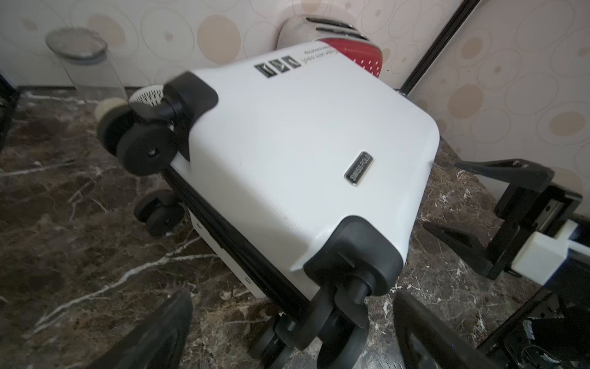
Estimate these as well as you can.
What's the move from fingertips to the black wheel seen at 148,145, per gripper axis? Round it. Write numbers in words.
Six inches to the left, one inch up, five inches forward.

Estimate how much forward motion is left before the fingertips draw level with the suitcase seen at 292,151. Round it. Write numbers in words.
Five inches.

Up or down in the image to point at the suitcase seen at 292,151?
Up.

